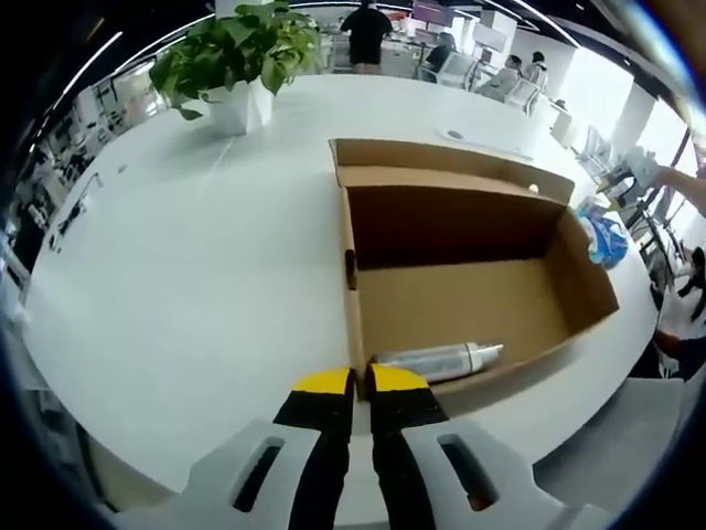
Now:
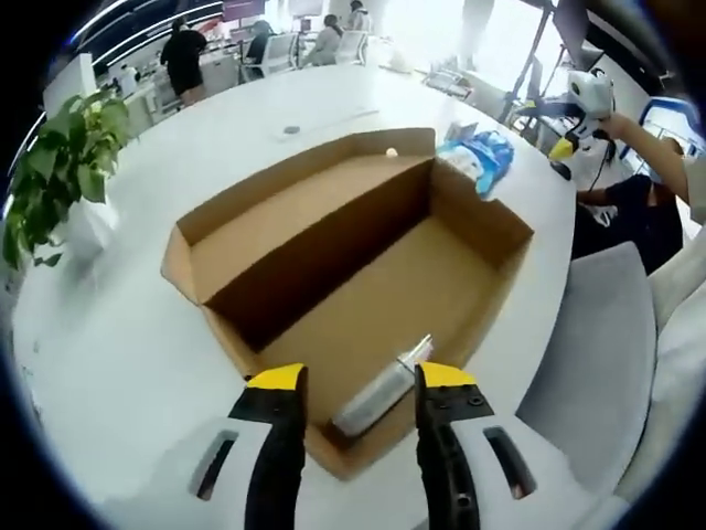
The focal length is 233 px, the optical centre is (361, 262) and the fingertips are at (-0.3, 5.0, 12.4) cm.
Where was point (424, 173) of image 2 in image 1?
[553, 213]
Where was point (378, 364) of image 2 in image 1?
[447, 339]
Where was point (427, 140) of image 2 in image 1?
[565, 191]
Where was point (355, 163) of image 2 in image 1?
[500, 182]
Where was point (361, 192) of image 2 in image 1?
[503, 192]
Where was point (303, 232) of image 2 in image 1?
[448, 189]
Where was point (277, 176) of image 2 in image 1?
[434, 156]
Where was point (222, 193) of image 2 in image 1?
[389, 141]
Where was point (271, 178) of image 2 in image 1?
[431, 154]
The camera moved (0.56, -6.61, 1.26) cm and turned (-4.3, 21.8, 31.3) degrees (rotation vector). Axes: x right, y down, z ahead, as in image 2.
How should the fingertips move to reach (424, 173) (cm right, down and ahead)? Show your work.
In image 1: (553, 213)
Lens distortion: too large to triangulate
Depth by eye: about 26.0 cm
Right of the camera: about 7.6 cm
Down from the camera: about -10.7 cm
From the fingertips = (right, down, depth) - fingertips = (7.6, -10.7, 26.0) - (-0.3, 5.0, 12.4) = (7.9, -15.7, 13.6) cm
Is that point where the fingertips would close? no
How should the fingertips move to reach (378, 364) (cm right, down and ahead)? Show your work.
In image 1: (447, 339)
Lens distortion: small
Without the rotation = (447, 339) rotated by (4.3, -21.8, -31.3) degrees = (378, 287)
Shift in y = 287 - 364 = -77 px
Pixels from centre = 287 - 262 = 25 px
Depth = (focal length * move down - pixels from centre * move ahead) / shift = (233 * (-6.61) - 25 * 1.26) / (-77) = (-1540.13 - 31.5) / (-77) = -1571.63 / (-77) = 20.4 cm
Right of the camera: about 1.6 cm
Down from the camera: about 9.6 cm
From the fingertips = (right, down, depth) - fingertips = (1.6, 9.6, 20.4) - (-0.3, 5.0, 12.4) = (1.9, 4.6, 8.0) cm
Is that point where the fingertips would close? no
